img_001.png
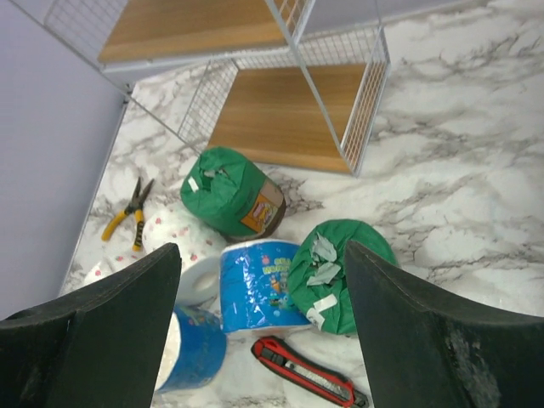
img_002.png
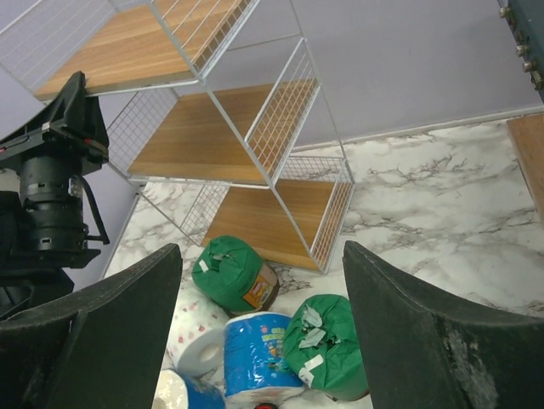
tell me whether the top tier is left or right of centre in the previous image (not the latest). Left
